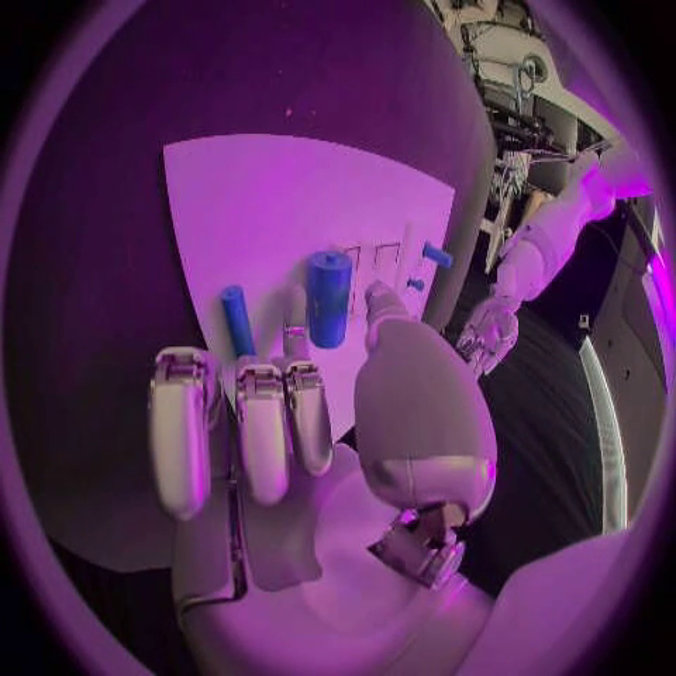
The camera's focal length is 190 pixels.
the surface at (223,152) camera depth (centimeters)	7.3
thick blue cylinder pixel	(327,296)
